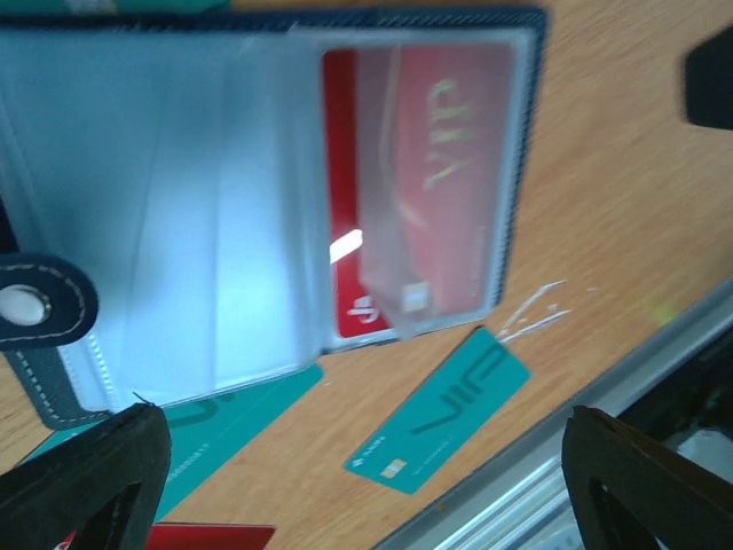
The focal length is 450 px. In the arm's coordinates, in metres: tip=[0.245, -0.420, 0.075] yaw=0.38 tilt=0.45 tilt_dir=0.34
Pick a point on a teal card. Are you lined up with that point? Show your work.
Teal card: pixel (482, 375)
Going straight down, the gripper lands at: (298, 319)
Gap right in the picture ≈ 0.083 m
Gap up in the picture ≈ -0.058 m
Picture right, in the arm's axes = (cos(yaw), sin(yaw)) = (cos(0.38), sin(0.38)) = (0.929, 0.371)
Picture up, in the arm's axes = (-sin(yaw), cos(yaw)) = (-0.371, 0.929)
Move = gap right × picture right + gap up × picture up = 0.083 × (0.929, 0.371) + (-0.058) × (-0.371, 0.929) = (0.099, -0.023) m
Target = tip + move = (0.245, -0.420) + (0.099, -0.023) = (0.344, -0.443) m
Distance to move = √(0.099² + (-0.023)²) = 0.102 m
Lined up (within 0.02 m)? 0.102 ≥ 0.02, so no
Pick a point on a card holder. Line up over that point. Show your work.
Card holder: pixel (166, 142)
Going straight down, the gripper lands at: (298, 319)
Gap right in the picture ≈ -0.027 m
Gap up in the picture ≈ 0.054 m
Picture right, in the arm's axes = (cos(yaw), sin(yaw)) = (cos(0.38), sin(0.38)) = (0.929, 0.371)
Picture up, in the arm's axes = (-sin(yaw), cos(yaw)) = (-0.371, 0.929)
Move = gap right × picture right + gap up × picture up = -0.027 × (0.929, 0.371) + 0.054 × (-0.371, 0.929) = (-0.045, 0.040) m
Target = tip + move = (0.245, -0.420) + (-0.045, 0.040) = (0.200, -0.380) m
Distance to move = √((-0.045)² + 0.040²) = 0.060 m
Lined up to begin with (within 0.02 m)? 0.060 ≥ 0.02, so no
